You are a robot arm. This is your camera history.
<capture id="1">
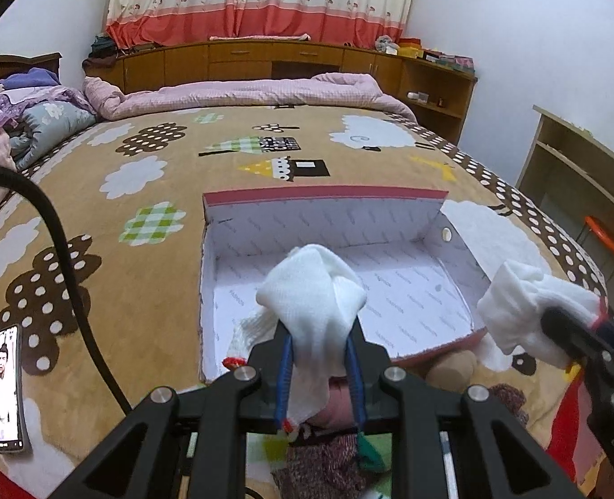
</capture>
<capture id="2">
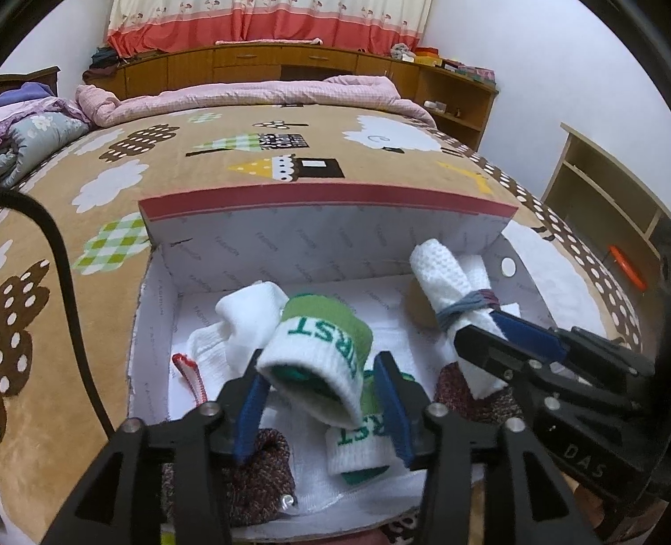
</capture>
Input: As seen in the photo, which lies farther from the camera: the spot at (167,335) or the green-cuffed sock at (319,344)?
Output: The spot at (167,335)
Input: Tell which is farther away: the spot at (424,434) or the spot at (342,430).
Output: The spot at (342,430)
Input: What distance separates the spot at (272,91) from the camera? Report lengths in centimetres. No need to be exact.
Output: ~79 cm
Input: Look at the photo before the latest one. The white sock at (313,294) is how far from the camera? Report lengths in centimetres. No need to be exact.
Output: ~10 cm
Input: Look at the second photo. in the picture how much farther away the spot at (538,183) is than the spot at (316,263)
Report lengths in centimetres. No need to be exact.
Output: ~107 cm
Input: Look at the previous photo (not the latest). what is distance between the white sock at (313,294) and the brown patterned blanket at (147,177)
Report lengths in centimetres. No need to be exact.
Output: ~52 cm
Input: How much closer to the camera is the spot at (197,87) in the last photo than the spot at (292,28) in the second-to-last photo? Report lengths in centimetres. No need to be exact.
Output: 97 cm
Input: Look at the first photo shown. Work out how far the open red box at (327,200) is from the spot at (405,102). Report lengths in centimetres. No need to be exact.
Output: ~219 cm
